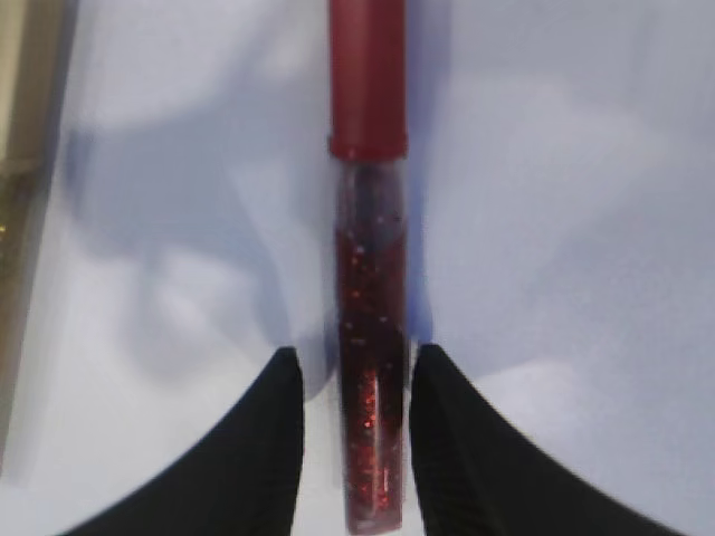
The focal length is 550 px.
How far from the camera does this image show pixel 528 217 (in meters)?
0.107

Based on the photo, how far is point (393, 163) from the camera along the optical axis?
0.313 feet

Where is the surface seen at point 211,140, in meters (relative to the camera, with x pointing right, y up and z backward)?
(-0.028, 0.020, -0.104)

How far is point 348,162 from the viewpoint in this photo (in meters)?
0.093

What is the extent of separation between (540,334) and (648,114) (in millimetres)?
49

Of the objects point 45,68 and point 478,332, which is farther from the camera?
point 478,332

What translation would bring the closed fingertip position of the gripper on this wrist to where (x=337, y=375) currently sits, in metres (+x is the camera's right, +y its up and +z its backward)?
(-0.004, -0.004, -0.005)

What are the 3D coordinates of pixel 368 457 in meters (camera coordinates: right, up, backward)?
(0.002, -0.044, -0.117)

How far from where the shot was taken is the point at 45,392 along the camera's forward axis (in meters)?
0.133

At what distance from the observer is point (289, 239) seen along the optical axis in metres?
0.112

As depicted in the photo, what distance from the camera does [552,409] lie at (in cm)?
12.7

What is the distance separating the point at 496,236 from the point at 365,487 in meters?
0.061

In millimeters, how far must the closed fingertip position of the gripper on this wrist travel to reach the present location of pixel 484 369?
29

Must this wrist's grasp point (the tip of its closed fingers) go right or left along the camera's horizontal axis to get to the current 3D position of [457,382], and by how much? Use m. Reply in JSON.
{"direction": "right", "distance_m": 0.019}

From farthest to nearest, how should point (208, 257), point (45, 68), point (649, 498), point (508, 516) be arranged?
point (649, 498), point (208, 257), point (45, 68), point (508, 516)

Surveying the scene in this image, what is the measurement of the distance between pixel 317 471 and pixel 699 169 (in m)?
0.109

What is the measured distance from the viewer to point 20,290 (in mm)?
116

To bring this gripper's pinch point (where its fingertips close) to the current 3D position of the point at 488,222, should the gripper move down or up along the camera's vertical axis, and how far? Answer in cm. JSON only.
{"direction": "up", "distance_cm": 3.0}

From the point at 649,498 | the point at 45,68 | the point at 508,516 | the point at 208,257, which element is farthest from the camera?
the point at 649,498

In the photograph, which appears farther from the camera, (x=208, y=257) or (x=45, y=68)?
(x=208, y=257)

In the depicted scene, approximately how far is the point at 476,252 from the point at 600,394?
4.6cm

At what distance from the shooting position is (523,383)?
0.124 metres

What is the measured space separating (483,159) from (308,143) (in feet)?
0.108

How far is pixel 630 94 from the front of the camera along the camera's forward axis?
3.80 inches

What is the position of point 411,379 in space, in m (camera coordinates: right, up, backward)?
(0.011, -0.028, -0.118)

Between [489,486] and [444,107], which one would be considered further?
[444,107]
